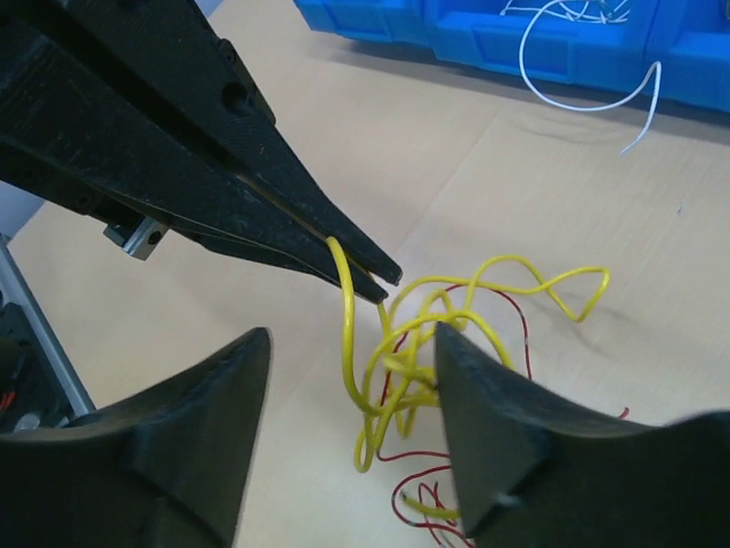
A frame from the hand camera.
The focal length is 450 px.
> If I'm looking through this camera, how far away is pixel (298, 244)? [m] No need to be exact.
0.14 m
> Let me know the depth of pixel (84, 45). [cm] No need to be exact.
9 cm
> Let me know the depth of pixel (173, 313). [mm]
383 mm
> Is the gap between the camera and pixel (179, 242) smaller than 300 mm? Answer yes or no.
no
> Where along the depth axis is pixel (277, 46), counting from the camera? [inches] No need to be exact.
20 in
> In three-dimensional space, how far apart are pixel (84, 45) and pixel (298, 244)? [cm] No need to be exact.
7 cm
